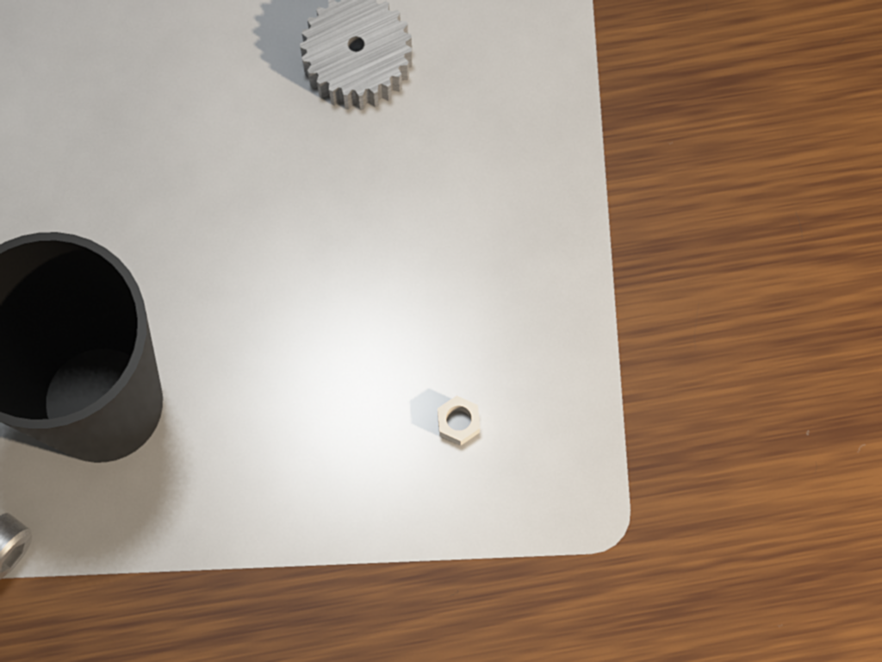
<question>Give the depth of the gear at (357, 52) relative to the camera. Answer in mm.</question>
<answer>The camera sees the gear at (357, 52) at a depth of 705 mm.</answer>
<question>distance from the cup at (75, 348) to the gear at (357, 52), in mm?</question>
<answer>The cup at (75, 348) and the gear at (357, 52) are 168 mm apart.</answer>
<question>Give the depth of the nut at (462, 407) relative to the camera. Answer in mm.</question>
<answer>From the lens, the nut at (462, 407) is about 672 mm away.</answer>
<question>In this photo, does the cup at (75, 348) lie less than 1300 mm from the point the shot was taken from? (yes/no)</question>
<answer>yes</answer>
<question>does the surface at (500, 446) exceed 500 mm in distance from the camera
(yes/no)</question>
<answer>yes</answer>
